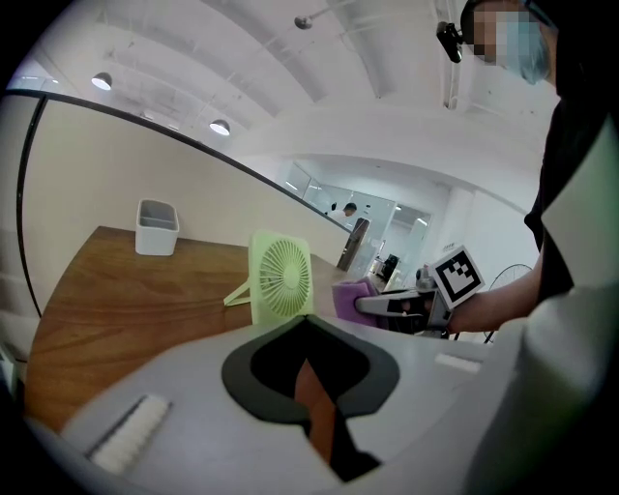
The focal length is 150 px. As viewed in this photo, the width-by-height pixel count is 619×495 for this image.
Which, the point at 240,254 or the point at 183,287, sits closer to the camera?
the point at 183,287

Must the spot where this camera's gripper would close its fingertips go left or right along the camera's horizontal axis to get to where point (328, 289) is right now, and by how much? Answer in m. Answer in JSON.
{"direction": "right", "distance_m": 0.063}

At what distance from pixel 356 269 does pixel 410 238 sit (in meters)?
1.69

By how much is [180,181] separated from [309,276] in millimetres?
410

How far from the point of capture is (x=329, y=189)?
14.719 feet

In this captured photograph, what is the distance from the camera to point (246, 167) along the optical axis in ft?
1.43

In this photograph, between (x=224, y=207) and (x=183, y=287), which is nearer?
(x=183, y=287)

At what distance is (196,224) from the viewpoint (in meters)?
0.38

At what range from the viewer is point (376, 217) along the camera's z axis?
12.030 ft

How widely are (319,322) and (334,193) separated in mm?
4686

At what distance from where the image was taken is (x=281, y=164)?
346.2 centimetres

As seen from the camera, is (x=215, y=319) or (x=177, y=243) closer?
(x=215, y=319)

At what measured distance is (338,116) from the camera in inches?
90.37

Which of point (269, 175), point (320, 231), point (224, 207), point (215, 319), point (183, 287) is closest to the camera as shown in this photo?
point (215, 319)

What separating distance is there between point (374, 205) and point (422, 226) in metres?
1.39

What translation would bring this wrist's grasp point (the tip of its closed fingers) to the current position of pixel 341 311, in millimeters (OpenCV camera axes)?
(53, 63, 127)

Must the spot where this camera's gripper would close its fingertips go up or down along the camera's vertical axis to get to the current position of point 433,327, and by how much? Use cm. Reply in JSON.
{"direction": "down", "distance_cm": 6.2}

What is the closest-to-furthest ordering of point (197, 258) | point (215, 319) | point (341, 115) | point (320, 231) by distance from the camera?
point (215, 319) → point (197, 258) → point (320, 231) → point (341, 115)

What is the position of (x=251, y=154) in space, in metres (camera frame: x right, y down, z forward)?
(-1.622, -2.675, 3.751)

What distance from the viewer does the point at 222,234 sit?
1.502 feet

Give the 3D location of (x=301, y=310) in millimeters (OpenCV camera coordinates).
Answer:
(-9, 104, 217)

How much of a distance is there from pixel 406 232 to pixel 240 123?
609.7 centimetres

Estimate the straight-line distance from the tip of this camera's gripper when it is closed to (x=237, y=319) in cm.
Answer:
15.7

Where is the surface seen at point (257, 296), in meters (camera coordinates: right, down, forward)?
(-0.058, 0.061, 0.162)

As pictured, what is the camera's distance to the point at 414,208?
120.92 inches

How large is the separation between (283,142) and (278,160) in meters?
0.45

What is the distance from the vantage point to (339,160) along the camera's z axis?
94.98 inches
